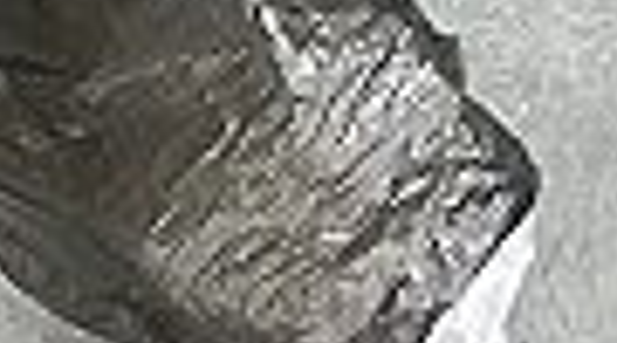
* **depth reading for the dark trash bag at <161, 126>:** 8.2 inches.
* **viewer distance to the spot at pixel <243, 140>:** 8.2 inches.
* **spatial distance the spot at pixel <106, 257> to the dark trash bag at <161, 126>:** 2.1 inches.
